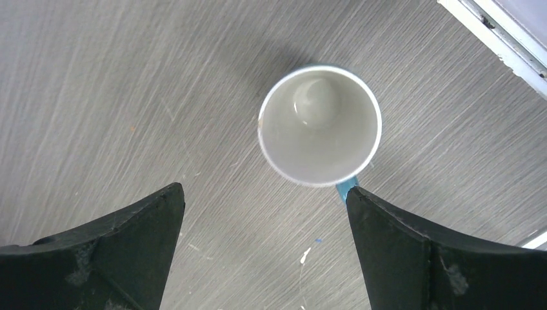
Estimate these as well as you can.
Counting only the direction the gripper points, the light blue cup @ (320,117) is ahead of the jaw tips by 0.13 metres.
Measured left/right from the fingertips, the light blue cup @ (320,117) sits 0.05 metres to the right.
